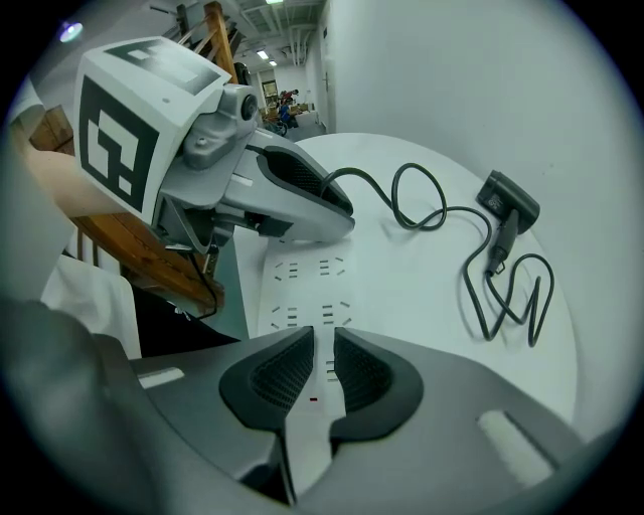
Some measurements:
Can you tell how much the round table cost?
No, I can't tell its price from the photo.
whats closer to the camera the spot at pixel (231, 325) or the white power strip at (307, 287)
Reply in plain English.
Of the white power strip at (307, 287) and the spot at pixel (231, 325), the one nearer the lens is the white power strip at (307, 287).
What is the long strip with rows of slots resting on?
A round table
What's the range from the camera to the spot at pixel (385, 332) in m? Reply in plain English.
In camera coordinates, the spot at pixel (385, 332) has a depth of 0.128 meters.
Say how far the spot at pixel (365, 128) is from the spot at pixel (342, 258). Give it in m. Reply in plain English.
distance from the spot at pixel (365, 128) to the spot at pixel (342, 258) is roughly 1.297 meters
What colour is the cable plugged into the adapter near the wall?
Black
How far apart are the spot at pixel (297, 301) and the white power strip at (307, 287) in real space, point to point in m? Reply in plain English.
The segment joining the spot at pixel (297, 301) and the white power strip at (307, 287) has a length of 0.015 meters.
